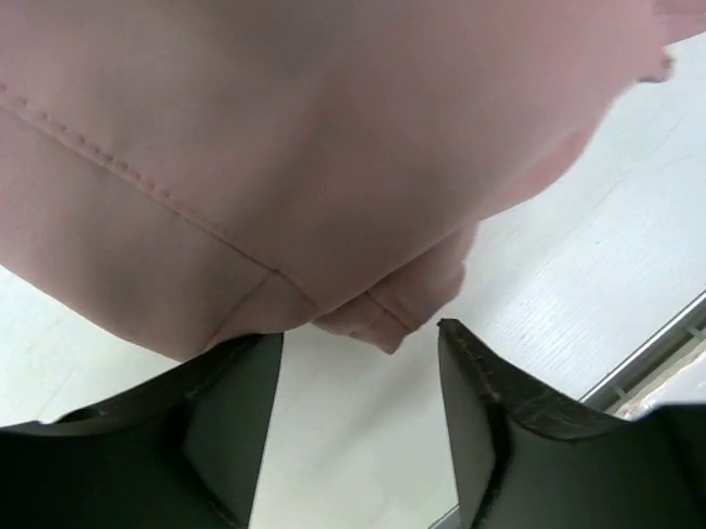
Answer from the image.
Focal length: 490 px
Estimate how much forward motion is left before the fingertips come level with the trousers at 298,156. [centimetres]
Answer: 1.4
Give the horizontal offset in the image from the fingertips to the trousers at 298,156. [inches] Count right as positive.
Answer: -0.5
